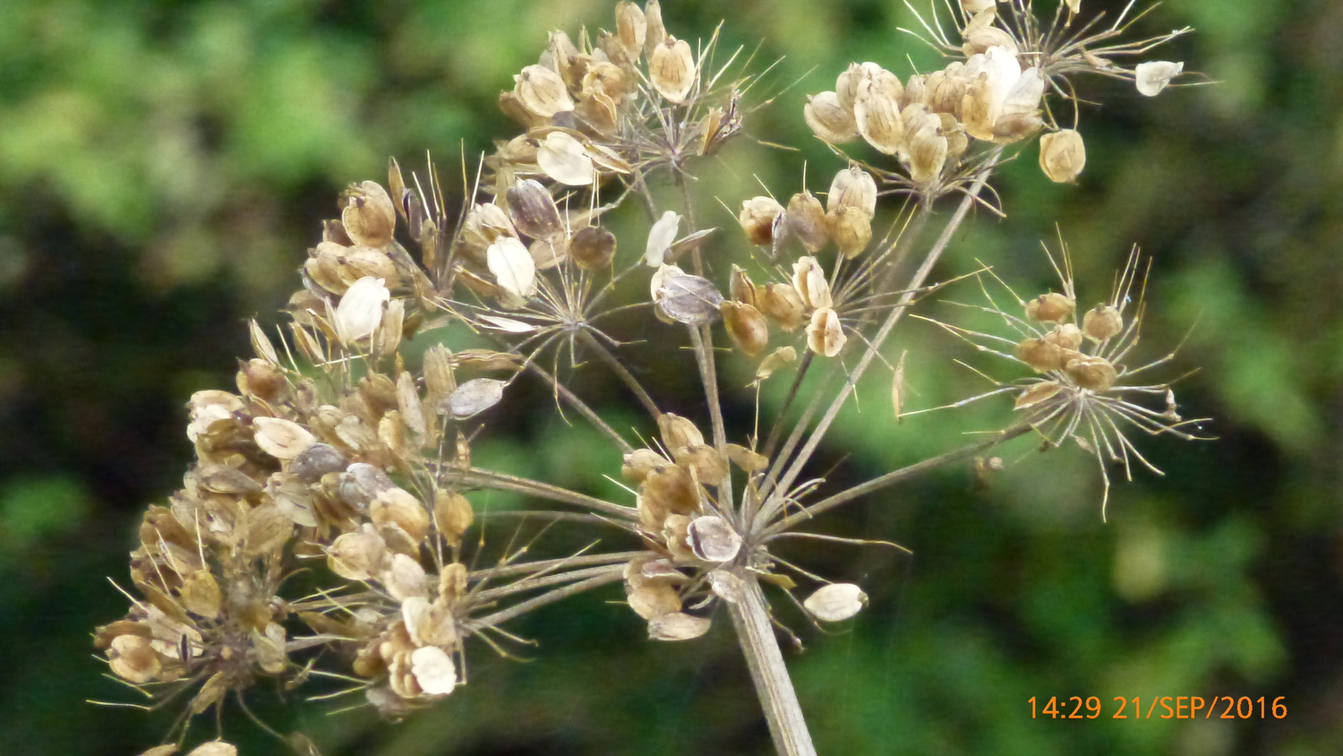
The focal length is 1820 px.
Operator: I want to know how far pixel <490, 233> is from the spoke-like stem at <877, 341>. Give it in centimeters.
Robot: Around 4.9 cm, point to point.
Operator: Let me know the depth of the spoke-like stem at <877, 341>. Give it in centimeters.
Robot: I'd say 22.4 cm.
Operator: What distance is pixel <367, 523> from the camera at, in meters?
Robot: Pixel <367, 523> sits about 0.207 m away.
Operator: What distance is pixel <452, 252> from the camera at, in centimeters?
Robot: Maybe 22.6 cm.
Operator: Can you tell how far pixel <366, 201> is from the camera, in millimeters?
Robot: 226 mm or so.
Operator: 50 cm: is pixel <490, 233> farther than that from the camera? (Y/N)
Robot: N
